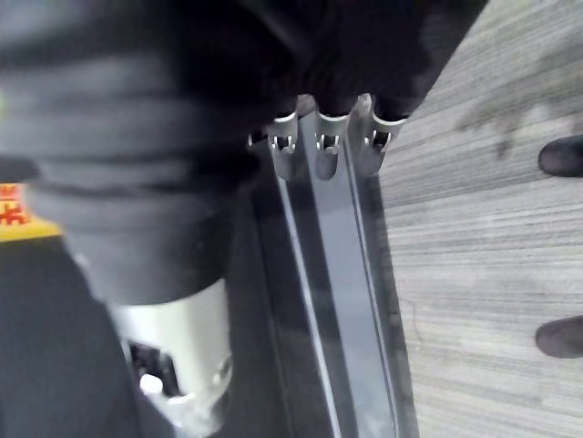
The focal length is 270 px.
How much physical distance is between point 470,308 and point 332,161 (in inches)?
21.63

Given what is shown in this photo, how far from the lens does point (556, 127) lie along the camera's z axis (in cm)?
46.0

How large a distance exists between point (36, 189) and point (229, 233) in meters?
0.042

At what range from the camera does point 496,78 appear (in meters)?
0.505

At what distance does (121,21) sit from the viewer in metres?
0.037

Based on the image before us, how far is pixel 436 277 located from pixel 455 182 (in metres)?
0.206

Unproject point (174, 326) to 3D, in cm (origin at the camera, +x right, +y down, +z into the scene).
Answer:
(-3.0, 2.7, 7.7)

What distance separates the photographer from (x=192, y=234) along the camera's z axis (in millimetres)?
65

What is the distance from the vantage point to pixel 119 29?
38 millimetres

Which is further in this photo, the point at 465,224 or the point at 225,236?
the point at 465,224

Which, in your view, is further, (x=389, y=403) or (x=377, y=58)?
(x=389, y=403)

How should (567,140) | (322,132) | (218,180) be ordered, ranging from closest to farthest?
(218,180)
(322,132)
(567,140)

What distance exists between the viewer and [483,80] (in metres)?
0.519

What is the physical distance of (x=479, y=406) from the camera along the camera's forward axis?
22.32 inches

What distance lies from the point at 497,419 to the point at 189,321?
748 millimetres

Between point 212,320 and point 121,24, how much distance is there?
71mm

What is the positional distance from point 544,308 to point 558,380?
0.434ft

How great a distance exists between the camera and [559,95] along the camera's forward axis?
45.2 centimetres

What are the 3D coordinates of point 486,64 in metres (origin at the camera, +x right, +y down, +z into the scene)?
(0.381, -0.309, 0.512)

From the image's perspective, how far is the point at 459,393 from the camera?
589mm

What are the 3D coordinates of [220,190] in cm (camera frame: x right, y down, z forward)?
(-1.5, -0.9, 6.4)

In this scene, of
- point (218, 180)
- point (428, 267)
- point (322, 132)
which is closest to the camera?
point (218, 180)
